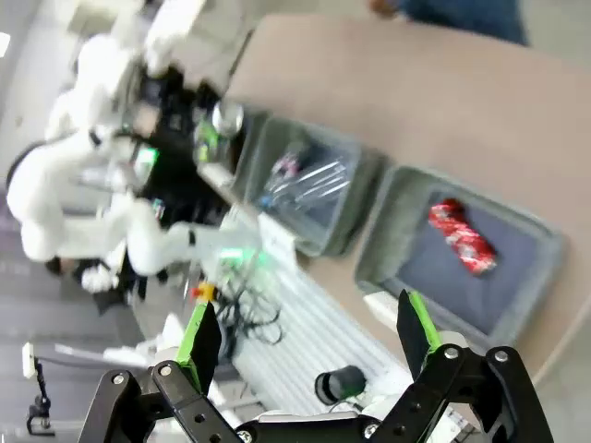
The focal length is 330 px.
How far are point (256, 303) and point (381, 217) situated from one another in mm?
636

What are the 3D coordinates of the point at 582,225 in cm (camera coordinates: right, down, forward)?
(41.6, -0.4, 36.1)

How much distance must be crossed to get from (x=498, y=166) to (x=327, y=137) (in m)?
0.36

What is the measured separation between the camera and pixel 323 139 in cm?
72.2

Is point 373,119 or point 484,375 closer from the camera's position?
point 484,375

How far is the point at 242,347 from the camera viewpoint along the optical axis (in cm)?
108.1

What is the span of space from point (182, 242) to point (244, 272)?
9.13 inches

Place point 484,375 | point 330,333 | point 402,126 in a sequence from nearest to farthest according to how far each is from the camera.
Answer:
point 484,375 < point 402,126 < point 330,333

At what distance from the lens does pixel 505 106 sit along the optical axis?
1.512ft

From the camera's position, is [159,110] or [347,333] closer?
[159,110]

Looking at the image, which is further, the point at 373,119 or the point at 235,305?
the point at 235,305

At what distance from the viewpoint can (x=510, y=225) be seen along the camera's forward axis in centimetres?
43.8

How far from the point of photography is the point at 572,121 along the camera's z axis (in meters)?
0.38

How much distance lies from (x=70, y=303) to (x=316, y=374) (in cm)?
382.4

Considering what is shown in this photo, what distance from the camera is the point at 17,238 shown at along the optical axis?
3536 mm

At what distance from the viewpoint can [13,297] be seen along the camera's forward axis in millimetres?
2819

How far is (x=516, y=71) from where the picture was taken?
1.456 ft

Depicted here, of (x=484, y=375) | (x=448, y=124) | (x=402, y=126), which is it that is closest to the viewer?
(x=484, y=375)

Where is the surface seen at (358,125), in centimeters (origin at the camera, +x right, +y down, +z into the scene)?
(13.5, -22.1, 68.9)

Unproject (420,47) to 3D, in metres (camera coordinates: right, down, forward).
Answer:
(0.256, -0.370, 0.588)

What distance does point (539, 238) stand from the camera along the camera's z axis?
0.40 meters

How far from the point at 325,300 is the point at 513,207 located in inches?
23.13

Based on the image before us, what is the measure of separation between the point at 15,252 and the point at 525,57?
16.598ft
